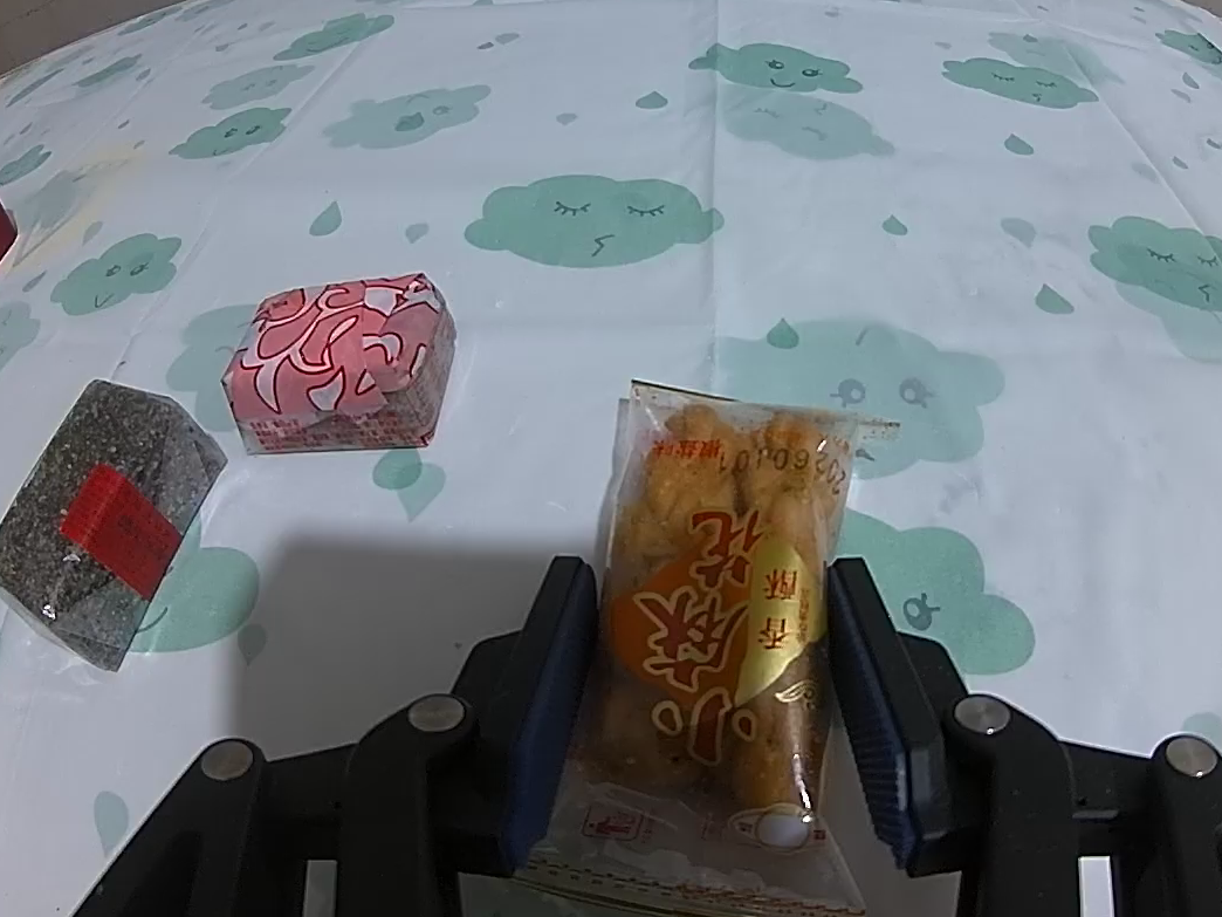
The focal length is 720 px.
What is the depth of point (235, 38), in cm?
33.4
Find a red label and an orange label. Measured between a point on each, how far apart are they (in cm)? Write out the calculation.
Red label: at (114, 521), depth ~ 10.8 cm
Orange label: at (730, 611), depth ~ 10.1 cm
Offset across the image ~ 12.4 cm
Depth offset = 10.8 - 10.1 = 0.7 cm
Total distance = sqrt(offset across the image**2 + depth offset**2) = sqrt(12.4**2 + 0.7**2) = 12.4 cm
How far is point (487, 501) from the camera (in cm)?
14.0
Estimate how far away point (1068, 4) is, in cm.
35.5
